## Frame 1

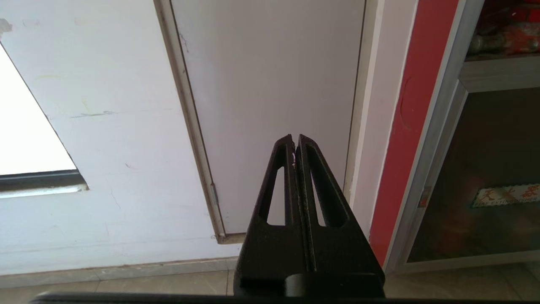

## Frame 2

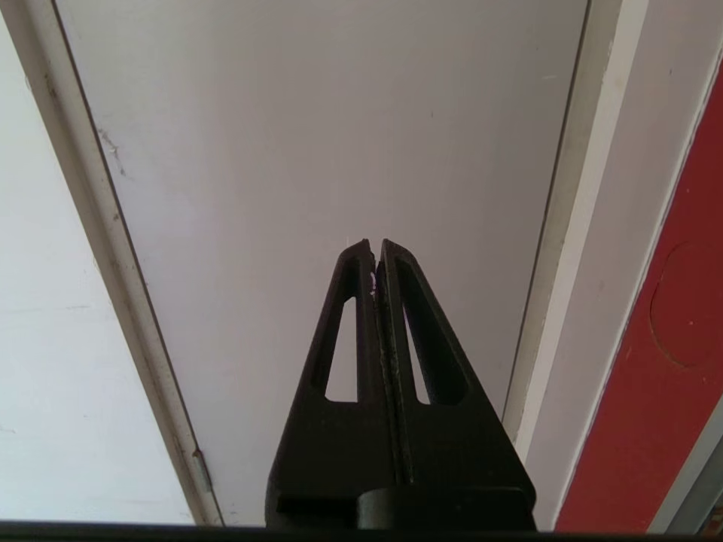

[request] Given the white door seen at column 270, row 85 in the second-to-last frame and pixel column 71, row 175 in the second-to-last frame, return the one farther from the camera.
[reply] Pixel column 71, row 175 in the second-to-last frame
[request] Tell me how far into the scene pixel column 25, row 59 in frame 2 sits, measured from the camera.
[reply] 444 millimetres
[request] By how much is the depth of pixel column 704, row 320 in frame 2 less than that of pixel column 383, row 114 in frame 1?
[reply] 317 millimetres
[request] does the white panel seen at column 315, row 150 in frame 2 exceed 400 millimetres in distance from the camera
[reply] Yes
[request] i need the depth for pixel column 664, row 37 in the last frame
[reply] 485 millimetres
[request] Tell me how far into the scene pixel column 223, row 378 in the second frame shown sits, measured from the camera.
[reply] 708 millimetres
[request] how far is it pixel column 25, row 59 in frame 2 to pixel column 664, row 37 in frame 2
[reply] 604 millimetres
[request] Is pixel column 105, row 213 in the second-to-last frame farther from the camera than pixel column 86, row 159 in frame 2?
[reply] Yes
